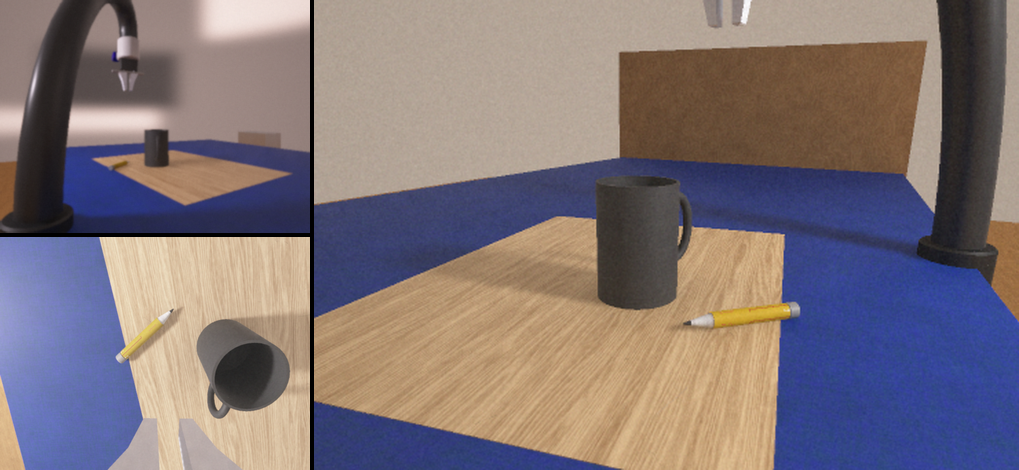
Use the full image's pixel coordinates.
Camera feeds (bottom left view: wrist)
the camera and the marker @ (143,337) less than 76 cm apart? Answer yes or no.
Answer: yes
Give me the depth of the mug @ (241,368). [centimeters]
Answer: 36.3 cm
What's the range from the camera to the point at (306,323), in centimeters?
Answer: 35.7 cm
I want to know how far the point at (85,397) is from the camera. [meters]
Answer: 0.400 m
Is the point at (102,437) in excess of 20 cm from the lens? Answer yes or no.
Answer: yes
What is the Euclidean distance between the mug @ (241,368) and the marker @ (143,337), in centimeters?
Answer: 14.8 cm
